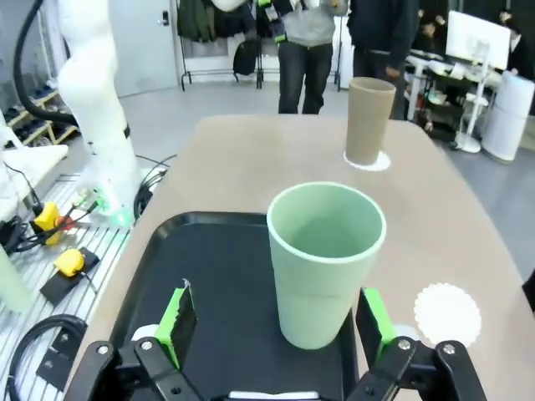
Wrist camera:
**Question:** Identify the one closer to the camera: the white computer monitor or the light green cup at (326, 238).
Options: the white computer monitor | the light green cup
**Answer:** the light green cup

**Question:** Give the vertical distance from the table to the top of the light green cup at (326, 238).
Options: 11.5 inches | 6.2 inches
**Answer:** 6.2 inches

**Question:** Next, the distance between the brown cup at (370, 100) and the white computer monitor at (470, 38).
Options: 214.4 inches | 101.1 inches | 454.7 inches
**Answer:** 101.1 inches

